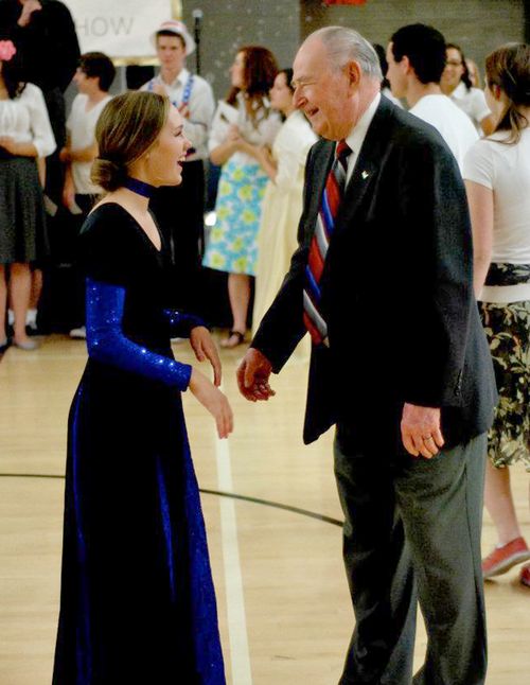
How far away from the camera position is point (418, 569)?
2.55 metres

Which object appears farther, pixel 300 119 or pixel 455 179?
pixel 300 119

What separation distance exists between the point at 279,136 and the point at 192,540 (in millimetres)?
4466

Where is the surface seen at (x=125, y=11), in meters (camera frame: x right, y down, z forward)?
(-1.01, -2.40, 8.38)

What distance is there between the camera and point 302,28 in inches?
405

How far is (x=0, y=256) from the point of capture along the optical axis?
7.04m

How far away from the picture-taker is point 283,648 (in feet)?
10.7

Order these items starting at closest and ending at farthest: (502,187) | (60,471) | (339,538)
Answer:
(502,187), (339,538), (60,471)

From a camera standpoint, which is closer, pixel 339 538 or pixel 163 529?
pixel 163 529

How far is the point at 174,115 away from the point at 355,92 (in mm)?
452

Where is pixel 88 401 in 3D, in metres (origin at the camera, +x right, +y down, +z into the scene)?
(-0.40, 0.13, 2.61)

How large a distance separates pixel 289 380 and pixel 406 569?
3.85m

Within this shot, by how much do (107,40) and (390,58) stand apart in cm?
450

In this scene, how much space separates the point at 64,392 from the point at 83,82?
227 cm

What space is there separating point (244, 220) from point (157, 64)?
174 cm

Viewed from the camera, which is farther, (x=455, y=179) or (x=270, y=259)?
(x=270, y=259)

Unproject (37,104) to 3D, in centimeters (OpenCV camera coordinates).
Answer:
(-138, -145, 701)

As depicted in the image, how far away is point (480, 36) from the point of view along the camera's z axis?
10.5 meters

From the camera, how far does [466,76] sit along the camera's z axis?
7980 millimetres

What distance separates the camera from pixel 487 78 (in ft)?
11.2

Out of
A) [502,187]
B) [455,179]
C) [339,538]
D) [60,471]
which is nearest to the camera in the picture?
[455,179]

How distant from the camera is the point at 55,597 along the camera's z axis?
3.62m

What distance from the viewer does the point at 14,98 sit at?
22.8 feet
